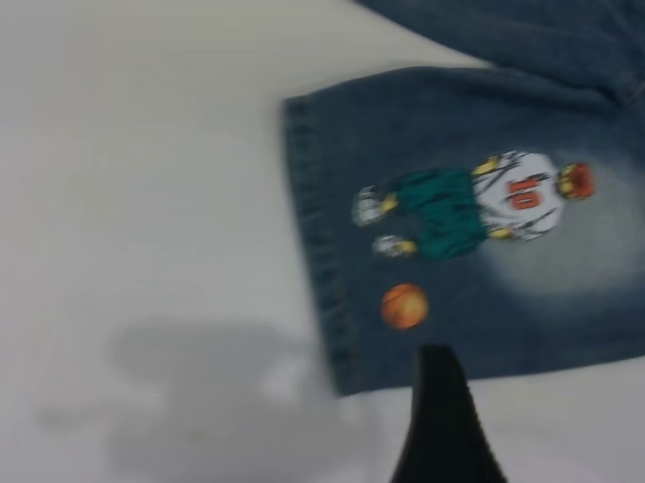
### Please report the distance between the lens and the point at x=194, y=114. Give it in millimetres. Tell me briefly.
Roughly 383 mm from the viewpoint.

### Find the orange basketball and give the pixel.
x=403, y=305

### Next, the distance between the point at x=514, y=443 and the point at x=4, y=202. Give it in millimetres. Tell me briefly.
About 324 mm.

